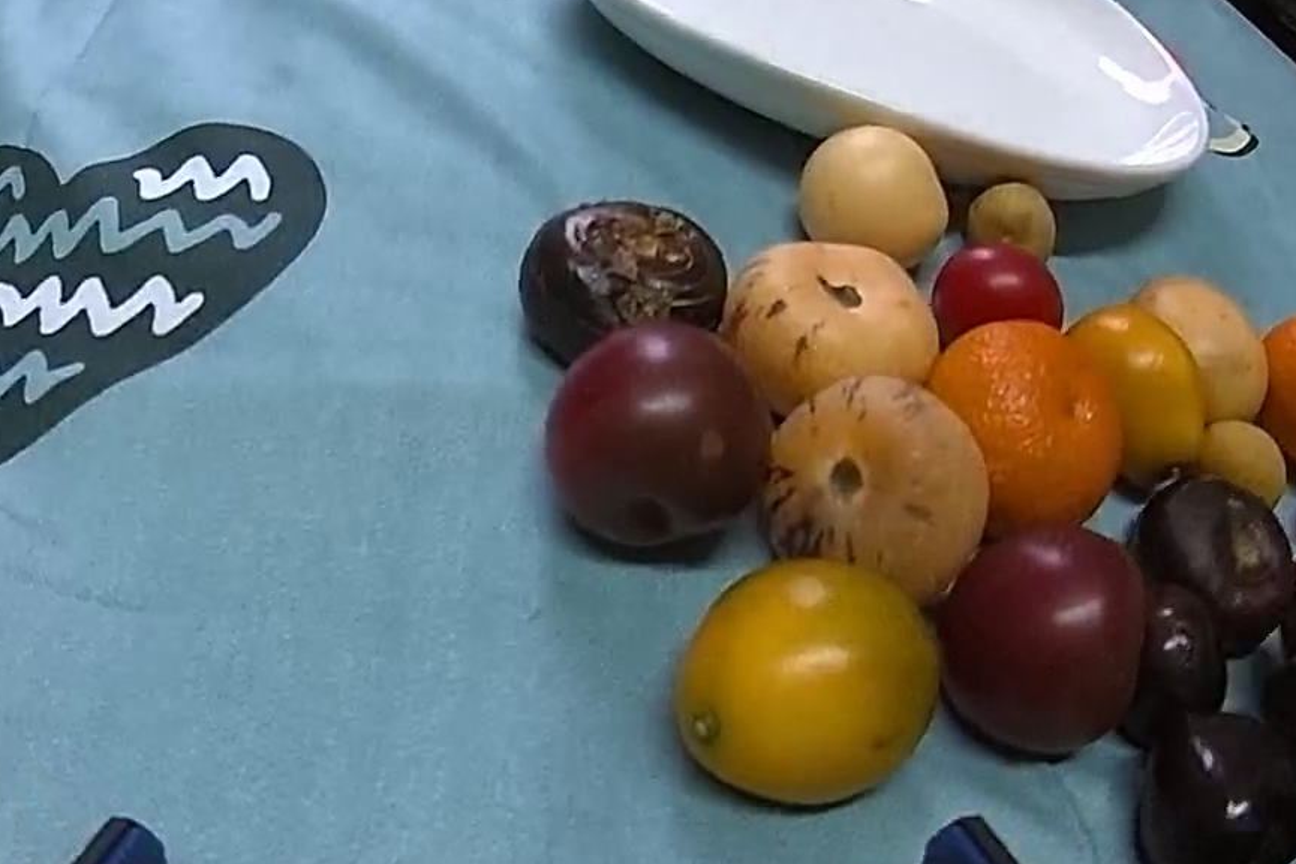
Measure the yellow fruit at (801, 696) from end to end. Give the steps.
True size ~ 3.9 cm
Edges: (751, 799), (866, 567)
Size in the image = sqrt((866 - 751)**2 + (799 - 567)**2) = 259 px
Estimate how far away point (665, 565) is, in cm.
16.7
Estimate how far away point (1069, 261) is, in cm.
23.6
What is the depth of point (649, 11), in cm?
22.1
